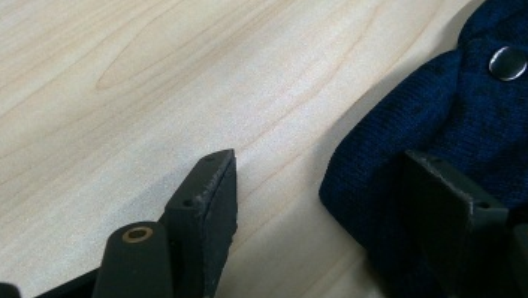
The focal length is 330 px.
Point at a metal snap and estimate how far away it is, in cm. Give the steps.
Pixel: (507, 63)
Edge pixels: (492, 56), (524, 72)
Span in the image = √((524 − 492)² + (72 − 56)²) = 36 px
Real span ≈ 1.0 cm
Distance from the camera = focal length × real span ÷ span in the image = 330 × 1.0 ÷ 36 = 9.2 cm
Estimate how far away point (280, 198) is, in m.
0.112
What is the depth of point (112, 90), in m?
0.117
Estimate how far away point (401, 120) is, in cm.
9.1
